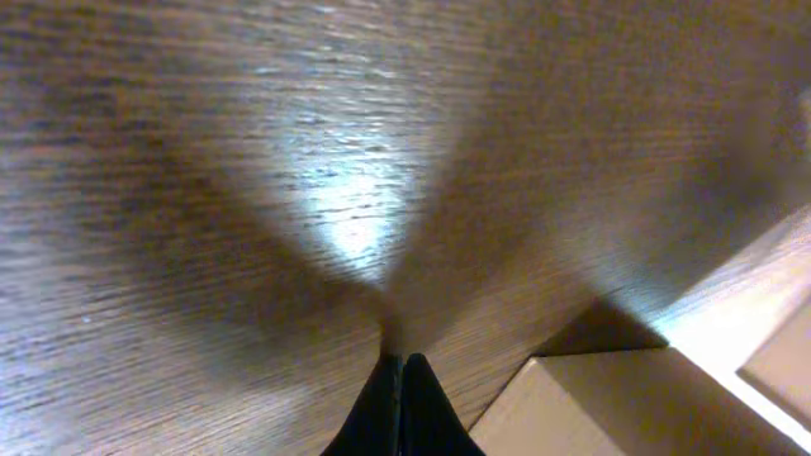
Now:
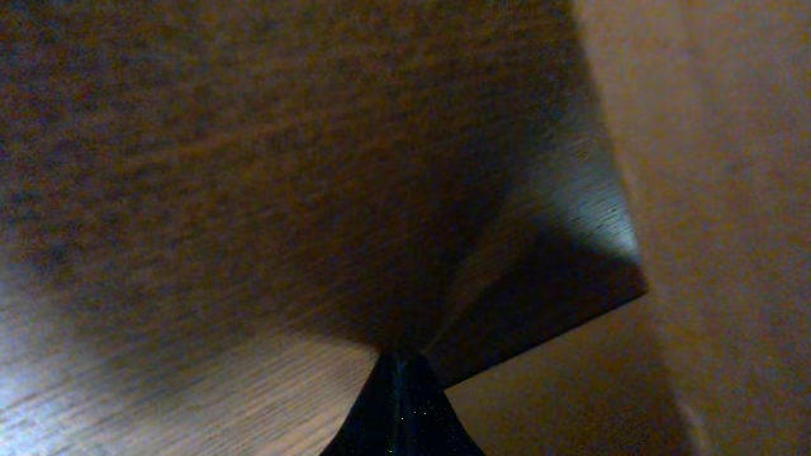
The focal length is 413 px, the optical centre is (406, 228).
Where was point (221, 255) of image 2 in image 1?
[470, 247]
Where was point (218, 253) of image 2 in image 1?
[469, 246]
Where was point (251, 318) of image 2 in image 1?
[457, 295]
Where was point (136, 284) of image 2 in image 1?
[426, 256]
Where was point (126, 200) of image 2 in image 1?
[455, 202]
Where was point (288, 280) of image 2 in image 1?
[486, 274]
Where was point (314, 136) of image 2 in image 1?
[550, 182]
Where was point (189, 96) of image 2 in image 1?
[515, 146]
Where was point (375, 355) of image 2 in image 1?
on the gripper
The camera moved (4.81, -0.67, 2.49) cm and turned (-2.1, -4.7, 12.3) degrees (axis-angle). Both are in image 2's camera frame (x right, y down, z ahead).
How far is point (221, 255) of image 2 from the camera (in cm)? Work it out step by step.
In image 1: (470, 247)
Lens distortion: small
With the camera's turn undone = (470, 247) rotated by (2.1, 4.7, -12.3) degrees = (506, 214)
Parallax in x = 506 − 221 = 285 px
Pixels from centre = 506 − 406 = 100 px
Depth = (focal length × move right − pixels from centre × move ahead) / parallax = (413 × 4.81 − 100 × 2.49) / 285 = (1986.53 − 249) / 285 = 1737.53 / 285 = 6.1 cm
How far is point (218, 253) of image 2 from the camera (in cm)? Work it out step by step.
In image 1: (469, 246)
Lens distortion: small
With the camera's turn undone = (469, 246) rotated by (2.1, 4.7, -12.3) degrees = (505, 213)
Parallax in x = 505 − 218 = 287 px
Pixels from centre = 505 − 406 = 99 px
Depth = (focal length × move right − pixels from centre × move ahead) / parallax = (413 × 4.81 − 99 × 2.49) / 287 = (1986.53 − 246.51) / 287 = 1740.02 / 287 = 6.1 cm
